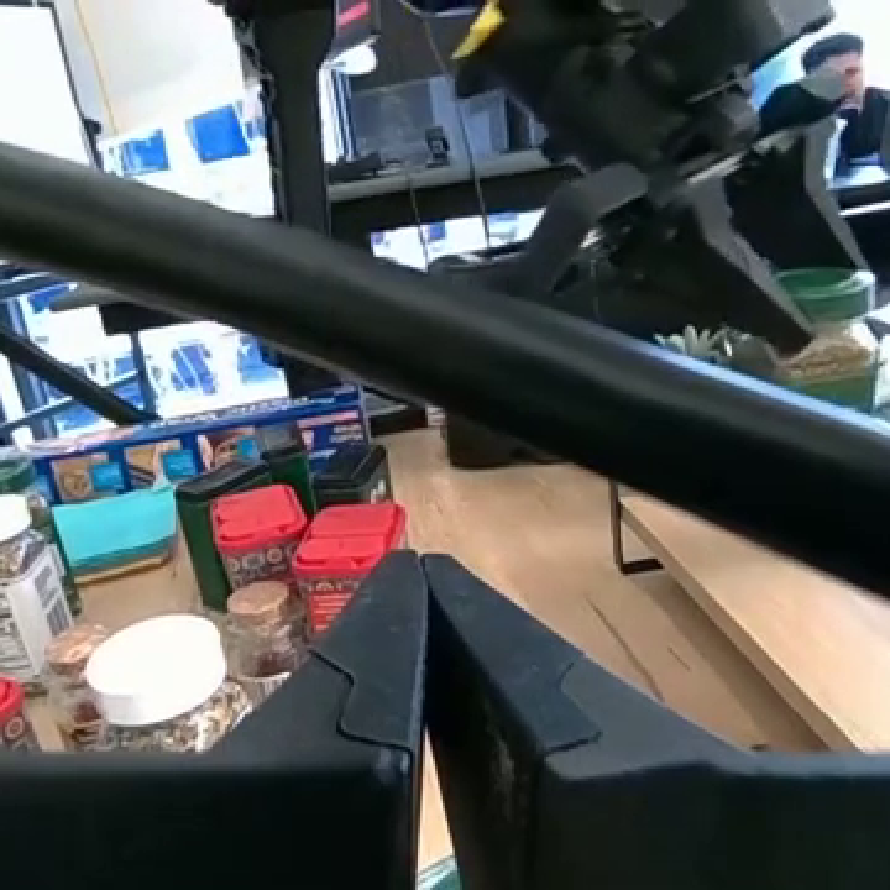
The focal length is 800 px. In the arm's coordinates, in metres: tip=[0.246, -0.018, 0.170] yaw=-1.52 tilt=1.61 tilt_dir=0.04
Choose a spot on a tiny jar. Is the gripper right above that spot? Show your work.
Tiny jar: pixel (169, 700)
Going straight down, the gripper lands: below the image
Error right in the image: about -0.078 m
Error up in the image: about 0.114 m
Image right, in the arm's axes = (cos(yaw), sin(yaw)) = (cos(-1.52), sin(-1.52)) = (0.051, -0.999)
Image up, in the arm's axes = (-sin(yaw), cos(yaw)) = (0.999, 0.051)
Move = error right * image right + error up * image up = -0.078 * (0.051, -0.999) + 0.114 * (0.999, 0.051) = (0.110, 0.084) m
Target = tip + move = (0.246, -0.018) + (0.110, 0.084) = (0.356, 0.066) m
Length of the move = sqrt(0.110^2 + 0.084^2) = 0.138 m
Lined up (within 0.02 m)? 0.138 >= 0.02, so no
